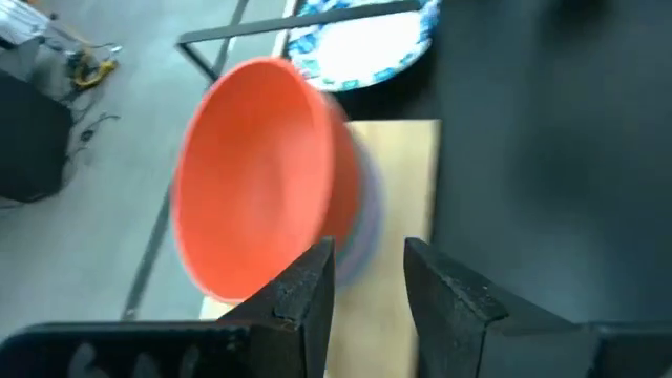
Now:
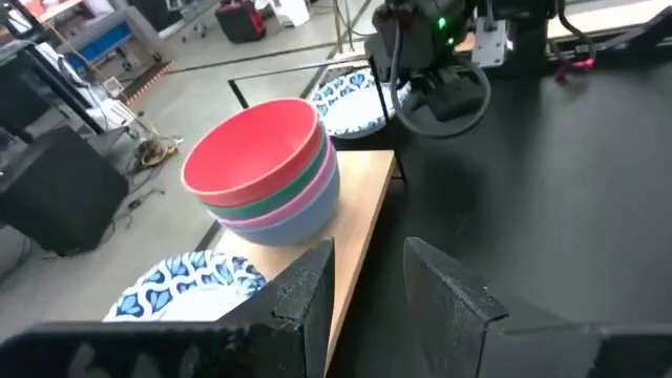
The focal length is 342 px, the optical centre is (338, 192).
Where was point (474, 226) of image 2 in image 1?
[552, 223]
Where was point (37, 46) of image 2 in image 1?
out of view
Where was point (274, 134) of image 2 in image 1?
[271, 134]
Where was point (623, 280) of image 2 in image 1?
out of view
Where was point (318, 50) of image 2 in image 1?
out of view
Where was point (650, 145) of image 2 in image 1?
out of view
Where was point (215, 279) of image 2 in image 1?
hidden
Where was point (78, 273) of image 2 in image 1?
[52, 219]
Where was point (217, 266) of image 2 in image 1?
hidden
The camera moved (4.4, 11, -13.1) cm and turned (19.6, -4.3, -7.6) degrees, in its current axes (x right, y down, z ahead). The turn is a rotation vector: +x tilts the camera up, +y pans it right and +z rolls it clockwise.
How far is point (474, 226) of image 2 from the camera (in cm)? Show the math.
In image 1: (552, 223)
Lens distortion: small
Corrected for the turn = (552, 223) rotated by (-19.6, 4.3, 7.6) degrees = (602, 392)
Parallax in y = 392 - 226 = 166 px
Pixels from centre = 392 - 192 = 200 px
Depth = (focal length · move down - pixels from centre · move ahead) / parallax = (342 · 11 - 200 · (-13.1)) / 166 = (3762 - (-2620)) / 166 = 6382 / 166 = 38.4 cm
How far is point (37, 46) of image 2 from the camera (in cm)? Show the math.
In image 1: out of view, so can't triangulate
Depth by eye ≈ 252.8 cm
